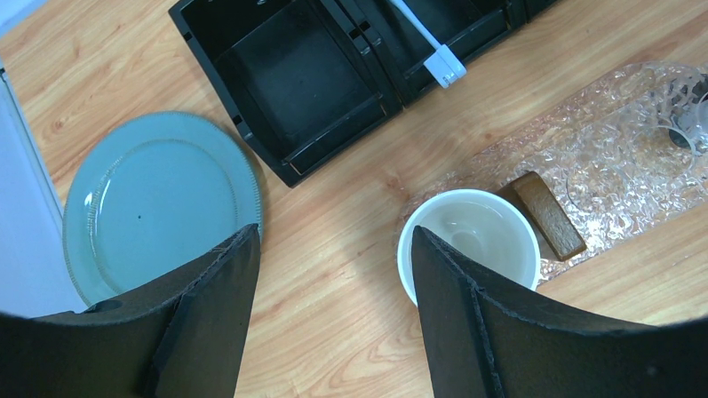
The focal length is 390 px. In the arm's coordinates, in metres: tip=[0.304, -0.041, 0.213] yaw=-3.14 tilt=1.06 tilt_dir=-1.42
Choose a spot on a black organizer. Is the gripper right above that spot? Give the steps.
Black organizer: pixel (311, 51)
Where the gripper would land: (392, 241)
Error right in the image ≈ -0.076 m
Error up in the image ≈ 0.185 m
Image right, in the arm's axes = (cos(yaw), sin(yaw)) = (cos(-3.14), sin(-3.14)) = (-1.000, -0.002)
Image up, in the arm's axes = (-sin(yaw), cos(yaw)) = (0.002, -1.000)
Move = error right * image right + error up * image up = -0.076 * (-1.000, -0.002) + 0.185 * (0.002, -1.000) = (0.076, -0.185) m
New position = tip + move = (0.304, -0.041) + (0.076, -0.185) = (0.380, -0.226) m
Length of the move = sqrt(0.076^2 + (-0.185)^2) = 0.200 m
Lined up (within 0.02 m)? 0.200 >= 0.02, so no
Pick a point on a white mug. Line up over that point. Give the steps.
White mug: pixel (468, 216)
Where the gripper would land: (392, 241)
Error right in the image ≈ 0.060 m
Error up in the image ≈ 0.016 m
Image right, in the arm's axes = (cos(yaw), sin(yaw)) = (cos(-3.14), sin(-3.14)) = (-1.000, -0.002)
Image up, in the arm's axes = (-sin(yaw), cos(yaw)) = (0.002, -1.000)
Move = error right * image right + error up * image up = 0.060 * (-1.000, -0.002) + 0.016 * (0.002, -1.000) = (-0.060, -0.016) m
New position = tip + move = (0.304, -0.041) + (-0.060, -0.016) = (0.244, -0.057) m
Length of the move = sqrt((-0.060)^2 + (-0.016)^2) = 0.062 m
Lined up to begin with (within 0.02 m)? 0.062 >= 0.02, so no
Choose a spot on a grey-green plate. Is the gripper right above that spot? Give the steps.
Grey-green plate: pixel (165, 195)
Where the gripper would land: (392, 241)
Error right in the image ≈ -0.227 m
Error up in the image ≈ 0.044 m
Image right, in the arm's axes = (cos(yaw), sin(yaw)) = (cos(-3.14), sin(-3.14)) = (-1.000, -0.002)
Image up, in the arm's axes = (-sin(yaw), cos(yaw)) = (0.002, -1.000)
Move = error right * image right + error up * image up = -0.227 * (-1.000, -0.002) + 0.044 * (0.002, -1.000) = (0.227, -0.044) m
New position = tip + move = (0.304, -0.041) + (0.227, -0.044) = (0.531, -0.085) m
Length of the move = sqrt(0.227^2 + (-0.044)^2) = 0.231 m
Lined up (within 0.02 m)? 0.231 >= 0.02, so no
